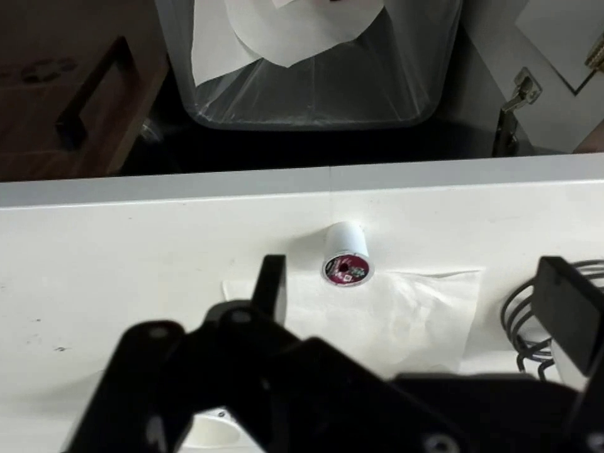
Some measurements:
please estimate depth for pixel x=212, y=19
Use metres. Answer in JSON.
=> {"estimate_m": 0.683}
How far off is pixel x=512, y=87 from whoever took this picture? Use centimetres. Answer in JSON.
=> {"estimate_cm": 53.8}
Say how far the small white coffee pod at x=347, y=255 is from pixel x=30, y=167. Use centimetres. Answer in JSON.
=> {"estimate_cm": 34.1}
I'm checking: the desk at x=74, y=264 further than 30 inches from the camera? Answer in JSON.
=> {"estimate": false}
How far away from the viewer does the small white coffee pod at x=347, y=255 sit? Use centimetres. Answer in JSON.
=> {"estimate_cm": 40.2}
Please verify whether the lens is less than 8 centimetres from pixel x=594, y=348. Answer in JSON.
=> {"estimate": false}
